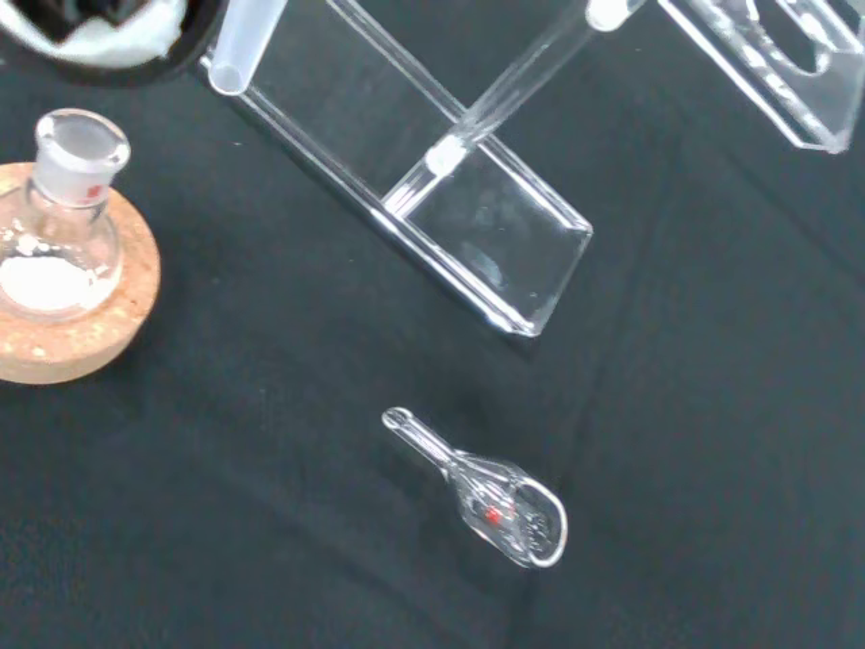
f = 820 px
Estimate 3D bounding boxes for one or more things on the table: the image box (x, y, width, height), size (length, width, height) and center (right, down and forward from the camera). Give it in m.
small clear glass flask: [382, 407, 186, 161]; [0.106, 0.032, 0.022]; [0.022, 0.076, 0.386] m

